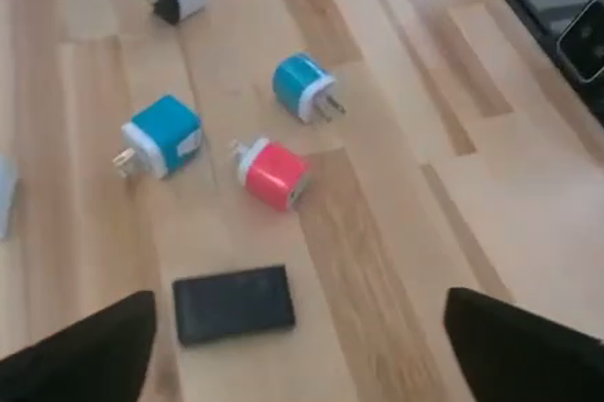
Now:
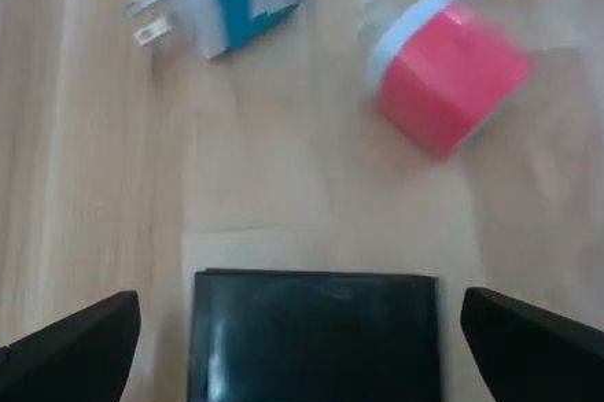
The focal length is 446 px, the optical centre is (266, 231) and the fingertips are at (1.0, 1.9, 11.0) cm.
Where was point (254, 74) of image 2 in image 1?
[184, 183]
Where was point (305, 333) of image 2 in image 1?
[228, 299]
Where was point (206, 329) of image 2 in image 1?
[181, 306]
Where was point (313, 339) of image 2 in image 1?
[233, 301]
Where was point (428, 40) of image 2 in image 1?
[264, 158]
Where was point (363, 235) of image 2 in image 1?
[251, 253]
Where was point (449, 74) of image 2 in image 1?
[277, 172]
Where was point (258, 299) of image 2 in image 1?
[204, 289]
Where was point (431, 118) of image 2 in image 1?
[273, 193]
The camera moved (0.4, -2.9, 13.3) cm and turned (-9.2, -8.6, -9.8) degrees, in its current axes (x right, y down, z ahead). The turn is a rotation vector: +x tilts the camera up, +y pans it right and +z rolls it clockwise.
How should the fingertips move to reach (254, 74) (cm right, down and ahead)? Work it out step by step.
In image 1: (184, 183)
Lens distortion: small
Without the rotation = (184, 183) rotated by (9.2, 8.6, 9.8) degrees = (266, 102)
Disparity in y = 102 - 74 = 28 px
Pixels from centre = 102 - 231 = -129 px
Depth = (focal length × move down - pixels from centre × move ahead) / disparity = (446 × (-2.9) - (-129) × 13.3) / 28 = (-1293.4 - (-1715.7)) / 28 = 422.3 / 28 = 15.1 cm
Right of the camera = (x - centre x) × depth / focal length = (254 - 266) × 15.1 / 446 = -0.4 cm
Down from the camera = (y - centre y) × depth / focal length = (74 - 231) × 15.1 / 446 = -5.3 cm
Offset = (right, down, depth) - fingertips = (-0.4, -5.3, 15.1) - (1.0, 1.9, 11.0) = (-1.4, -7.2, 4.1) cm
Would closing now pinch that exact spot? no
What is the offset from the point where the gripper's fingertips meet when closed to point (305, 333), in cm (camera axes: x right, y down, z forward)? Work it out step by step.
In image 1: (228, 299)
Lens distortion: small
Without the rotation = (228, 299) rotated by (9.2, 8.6, 9.8) degrees = (290, 225)
Disparity in y = 225 - 333 = -108 px
Pixels from centre = 225 - 231 = -6 px
Depth = (focal length × move down - pixels from centre × move ahead) / disparity = (446 × (-2.9) - (-6) × 13.3) / (-108) = (-1293.4 - (-79.8)) / (-108) = -1213.6 / (-108) = 11.2 cm
Right of the camera = (x - centre x) × depth / focal length = (305 - 266) × 11.2 / 446 = 1.0 cm
Down from the camera = (y - centre y) × depth / focal length = (333 - 231) × 11.2 / 446 = 2.6 cm
Offset = (right, down, depth) - fingertips = (1.0, 2.6, 11.2) - (1.0, 1.9, 11.0) = (0.0, 0.7, 0.2) cm
Would closing now pinch that exact spot? yes
